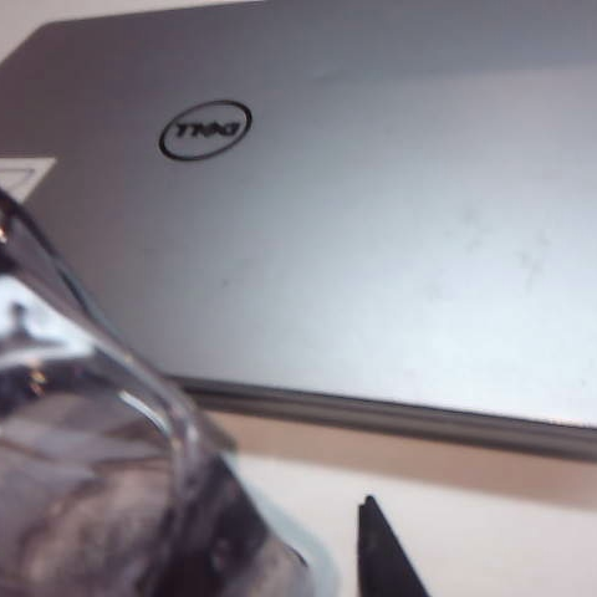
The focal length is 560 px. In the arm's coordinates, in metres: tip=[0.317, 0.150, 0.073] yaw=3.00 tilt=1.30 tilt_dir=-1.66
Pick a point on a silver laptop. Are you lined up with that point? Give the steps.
Silver laptop: at (352, 212)
Where the gripper would land if lowered straight down: (335, 578)
Error right in the image ≈ 0.002 m
Error up in the image ≈ 0.110 m
Image right, in the arm's axes = (cos(yaw), sin(yaw)) = (cos(3.00), sin(3.00)) = (-0.990, 0.141)
Image up, in the arm's axes = (-sin(yaw), cos(yaw)) = (-0.141, -0.990)
Move = error right · image right + error up · image up = 0.002 · (-0.990, 0.141) + 0.110 · (-0.141, -0.990) = (-0.017, -0.109) m
Target = tip + move = (0.317, 0.150) + (-0.017, -0.109) = (0.300, 0.041) m
Distance to move = √((-0.017)² + (-0.109)²) = 0.110 m
Lined up (within 0.02 m)? 0.110 ≥ 0.02, so no
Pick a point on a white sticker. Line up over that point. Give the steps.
White sticker: at (18, 174)
Where the gripper would land if lowered straight down: (335, 578)
Error right in the image ≈ -0.142 m
Error up in the image ≈ 0.162 m
Image right, in the arm's axes = (cos(yaw), sin(yaw)) = (cos(3.00), sin(3.00)) = (-0.990, 0.141)
Image up, in the arm's axes = (-sin(yaw), cos(yaw)) = (-0.141, -0.990)
Move = error right · image right + error up · image up = -0.142 · (-0.990, 0.141) + 0.162 · (-0.141, -0.990) = (0.118, -0.180) m
Target = tip + move = (0.317, 0.150) + (0.118, -0.180) = (0.435, -0.030) m
Distance to move = √(0.118² + (-0.180)²) = 0.215 m
Lined up before moving (within 0.02 m)? 0.215 ≥ 0.02, so no
